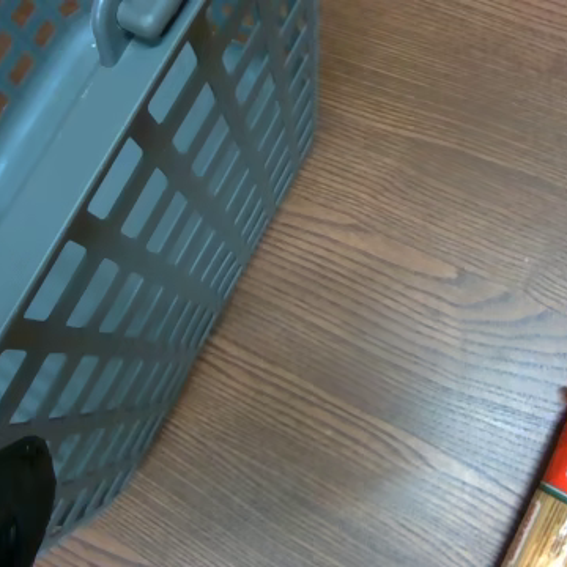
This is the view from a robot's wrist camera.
1. Along the gripper's pointing direction, would the grey basket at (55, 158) lie beyond a 20 centimetres advance?
(1) No
(2) Yes
(1) No
2. Please give the horizontal and the vertical move that line up the jaws with the grey basket.
(1) 7 centimetres to the left, 4 centimetres up
(2) 7 centimetres to the right, 4 centimetres up
(3) 7 centimetres to the right, 4 centimetres down
(4) 7 centimetres to the left, 4 centimetres down
(1) 7 centimetres to the left, 4 centimetres up
